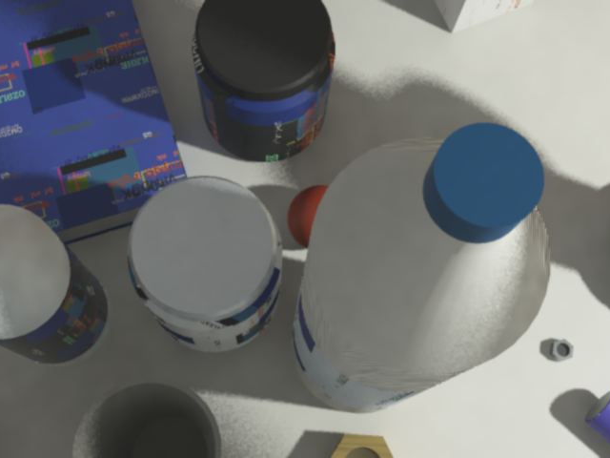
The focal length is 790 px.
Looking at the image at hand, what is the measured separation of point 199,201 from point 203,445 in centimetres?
16.1

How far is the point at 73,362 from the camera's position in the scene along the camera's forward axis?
1.616 feet

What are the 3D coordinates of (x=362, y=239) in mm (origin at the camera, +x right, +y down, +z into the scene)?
(19, 3, 257)

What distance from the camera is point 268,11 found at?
45.6 centimetres

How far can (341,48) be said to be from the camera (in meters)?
0.570

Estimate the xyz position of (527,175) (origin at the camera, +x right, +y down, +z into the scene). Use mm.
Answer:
(60, -14, 213)

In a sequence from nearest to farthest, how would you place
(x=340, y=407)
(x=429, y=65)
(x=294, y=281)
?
(x=340, y=407) < (x=294, y=281) < (x=429, y=65)

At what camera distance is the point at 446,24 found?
580mm

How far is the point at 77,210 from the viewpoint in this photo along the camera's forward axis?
0.496 metres

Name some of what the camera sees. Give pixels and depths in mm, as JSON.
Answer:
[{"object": "jar", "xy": [207, 262], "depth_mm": 408}, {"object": "bottle", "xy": [10, 281], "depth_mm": 355}, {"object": "nut", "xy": [567, 347], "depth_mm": 512}]

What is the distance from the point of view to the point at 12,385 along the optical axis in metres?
0.493

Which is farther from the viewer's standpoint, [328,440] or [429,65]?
[429,65]

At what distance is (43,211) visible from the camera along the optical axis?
0.495 m

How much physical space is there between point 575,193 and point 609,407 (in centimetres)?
14.9

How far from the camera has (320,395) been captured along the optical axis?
1.562 feet

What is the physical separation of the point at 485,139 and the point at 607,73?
0.407m

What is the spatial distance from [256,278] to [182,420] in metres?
0.132

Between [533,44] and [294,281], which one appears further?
[533,44]
